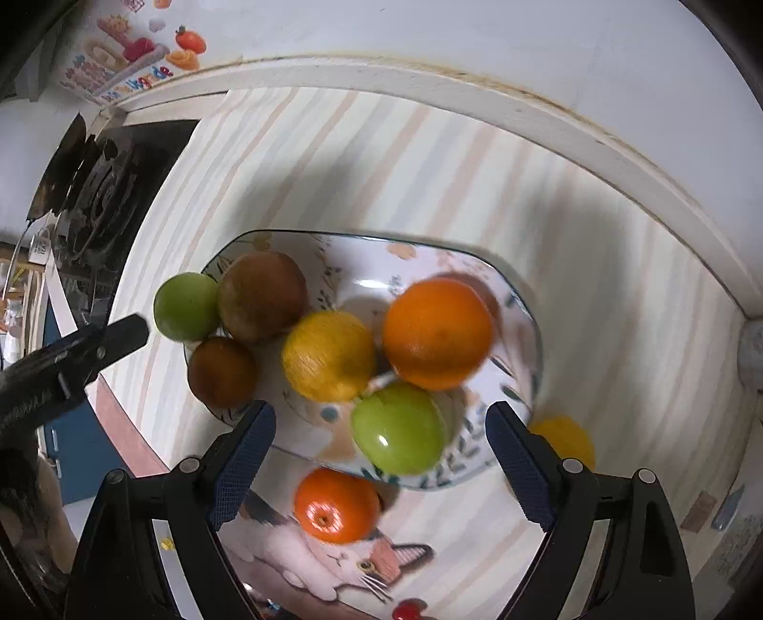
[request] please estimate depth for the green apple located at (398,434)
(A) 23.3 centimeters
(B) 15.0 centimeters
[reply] B
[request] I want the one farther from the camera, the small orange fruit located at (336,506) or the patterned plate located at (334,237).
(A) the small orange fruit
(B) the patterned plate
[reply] B
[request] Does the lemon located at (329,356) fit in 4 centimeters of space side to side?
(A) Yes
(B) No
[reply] B
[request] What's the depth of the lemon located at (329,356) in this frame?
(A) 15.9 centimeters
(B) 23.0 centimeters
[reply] A
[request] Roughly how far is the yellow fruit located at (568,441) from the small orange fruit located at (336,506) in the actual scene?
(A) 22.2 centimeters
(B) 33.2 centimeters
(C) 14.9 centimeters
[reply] C
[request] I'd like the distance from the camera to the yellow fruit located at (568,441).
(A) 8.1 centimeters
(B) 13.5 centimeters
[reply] B
